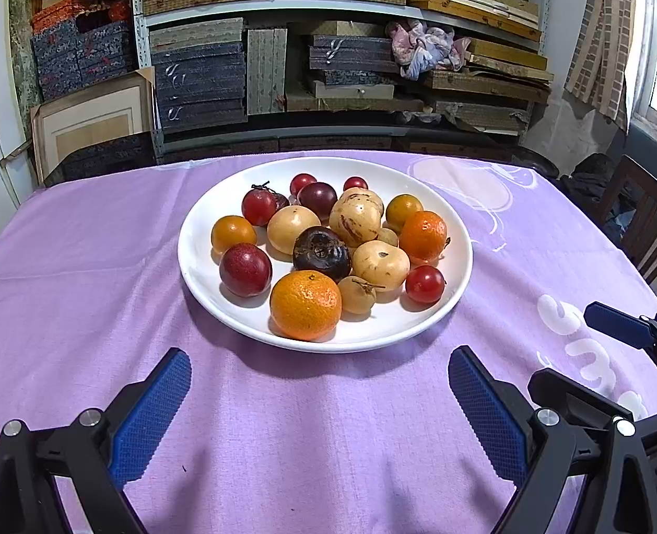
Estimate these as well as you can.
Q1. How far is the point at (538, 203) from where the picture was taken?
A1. Roughly 16.2 in.

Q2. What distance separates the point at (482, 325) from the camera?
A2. Somewhere near 9.5 in.

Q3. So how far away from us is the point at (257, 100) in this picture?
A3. Approximately 48.3 in.

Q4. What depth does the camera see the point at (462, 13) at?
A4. About 37.8 in.

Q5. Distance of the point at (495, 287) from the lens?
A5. 10.9 in.

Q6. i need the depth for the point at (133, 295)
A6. Estimated at 9.6 in.

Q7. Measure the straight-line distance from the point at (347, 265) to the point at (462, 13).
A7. 55.3 in or so.

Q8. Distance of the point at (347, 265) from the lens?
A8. Around 9.8 in.

